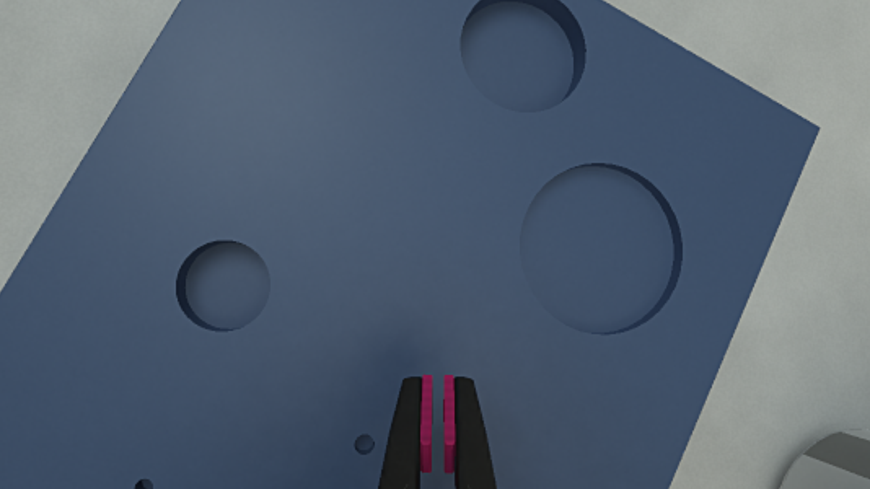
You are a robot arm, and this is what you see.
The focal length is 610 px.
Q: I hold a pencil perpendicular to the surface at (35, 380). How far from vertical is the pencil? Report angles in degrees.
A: 0
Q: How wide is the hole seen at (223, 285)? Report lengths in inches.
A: 0.9
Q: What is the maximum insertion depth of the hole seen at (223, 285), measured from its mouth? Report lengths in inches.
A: 0.3
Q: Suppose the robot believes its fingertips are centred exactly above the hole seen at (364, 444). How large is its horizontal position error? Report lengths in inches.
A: 0.9
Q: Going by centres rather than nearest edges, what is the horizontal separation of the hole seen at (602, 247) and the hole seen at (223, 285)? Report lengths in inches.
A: 3.8
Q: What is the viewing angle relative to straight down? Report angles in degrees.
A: 9
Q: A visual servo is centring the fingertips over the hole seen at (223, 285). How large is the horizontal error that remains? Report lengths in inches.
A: 2.0
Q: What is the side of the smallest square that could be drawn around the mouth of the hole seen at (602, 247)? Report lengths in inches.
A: 1.8
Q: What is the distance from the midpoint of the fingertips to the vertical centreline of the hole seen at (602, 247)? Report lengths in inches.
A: 2.2
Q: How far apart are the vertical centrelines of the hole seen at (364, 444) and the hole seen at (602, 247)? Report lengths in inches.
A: 3.1
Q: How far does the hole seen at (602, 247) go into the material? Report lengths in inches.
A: 0.2
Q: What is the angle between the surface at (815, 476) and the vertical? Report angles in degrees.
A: 0
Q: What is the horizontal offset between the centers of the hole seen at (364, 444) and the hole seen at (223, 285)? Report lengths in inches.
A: 2.0
